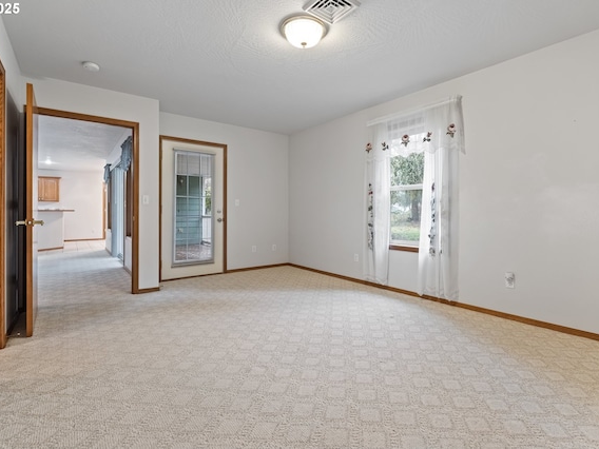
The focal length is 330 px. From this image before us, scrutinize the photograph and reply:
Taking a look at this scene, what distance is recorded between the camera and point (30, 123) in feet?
8.78

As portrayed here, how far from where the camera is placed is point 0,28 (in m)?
2.52

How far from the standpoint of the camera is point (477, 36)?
2663mm

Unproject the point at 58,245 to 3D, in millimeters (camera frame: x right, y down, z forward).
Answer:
(-6539, 558, 9038)

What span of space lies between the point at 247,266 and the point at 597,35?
515 cm

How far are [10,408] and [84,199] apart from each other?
11.0 m

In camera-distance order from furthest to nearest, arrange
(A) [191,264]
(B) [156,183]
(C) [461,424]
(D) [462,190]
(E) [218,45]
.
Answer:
(A) [191,264] → (B) [156,183] → (D) [462,190] → (E) [218,45] → (C) [461,424]

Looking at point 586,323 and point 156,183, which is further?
point 156,183

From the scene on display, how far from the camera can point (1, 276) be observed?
7.95 feet

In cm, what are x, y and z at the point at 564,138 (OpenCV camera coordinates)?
(231, -75, 276)

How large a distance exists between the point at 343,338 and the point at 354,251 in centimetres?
231

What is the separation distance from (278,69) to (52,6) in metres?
1.83

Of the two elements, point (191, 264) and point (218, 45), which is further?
point (191, 264)

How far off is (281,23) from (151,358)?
8.73 feet

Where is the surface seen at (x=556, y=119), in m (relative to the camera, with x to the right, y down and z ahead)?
(2.27, -0.93, 2.80)

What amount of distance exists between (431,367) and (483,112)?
2.62 m

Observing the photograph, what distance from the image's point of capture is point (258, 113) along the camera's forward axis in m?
4.85

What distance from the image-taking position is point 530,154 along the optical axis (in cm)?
296

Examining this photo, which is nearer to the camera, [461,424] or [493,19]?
[461,424]

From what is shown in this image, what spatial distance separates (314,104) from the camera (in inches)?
174

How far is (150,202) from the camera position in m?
4.26

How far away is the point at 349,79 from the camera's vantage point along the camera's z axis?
3.55 metres

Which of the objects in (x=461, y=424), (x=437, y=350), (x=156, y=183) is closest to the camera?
(x=461, y=424)
